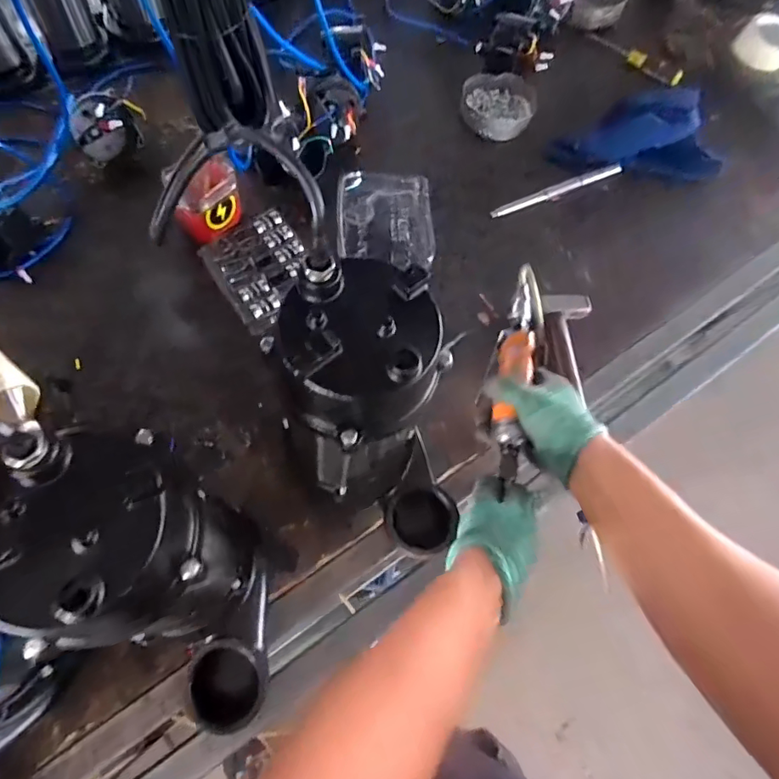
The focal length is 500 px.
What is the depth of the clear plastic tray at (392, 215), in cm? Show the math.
Edge pixels: (400, 174), (400, 269)
Actual span ≈ 14.7 cm
Span in pixels = 269 − 174 = 95 px
Distance from the camera = focal length × actual span ÷ span in pixels = 500 × 14.7 ÷ 95 = 77.4 cm
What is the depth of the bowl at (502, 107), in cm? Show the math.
Edge pixels: (459, 107), (536, 107)
Actual span ≈ 13.6 cm
Span in pixels = 536 − 459 = 77 px
Distance from the camera = focal length × actual span ÷ span in pixels = 500 × 13.6 ÷ 77 = 88.3 cm
